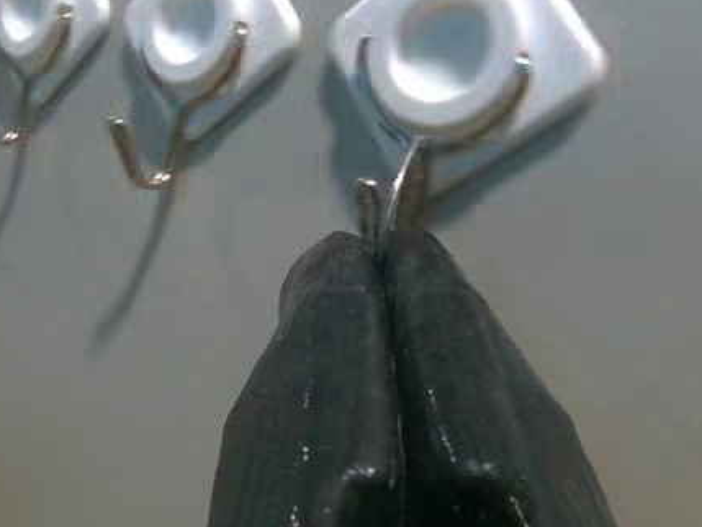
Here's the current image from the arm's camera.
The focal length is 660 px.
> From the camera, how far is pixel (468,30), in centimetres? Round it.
11 centimetres
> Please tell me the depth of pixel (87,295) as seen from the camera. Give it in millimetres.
159 millimetres
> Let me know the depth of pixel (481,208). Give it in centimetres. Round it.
12 centimetres
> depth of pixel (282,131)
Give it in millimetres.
140 millimetres
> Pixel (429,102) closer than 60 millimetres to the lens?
no
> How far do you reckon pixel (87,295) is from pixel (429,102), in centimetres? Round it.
10 centimetres
